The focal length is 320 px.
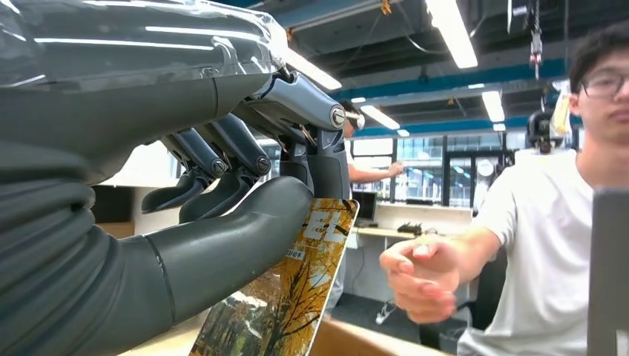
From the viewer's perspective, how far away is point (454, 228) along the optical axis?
8.789 ft

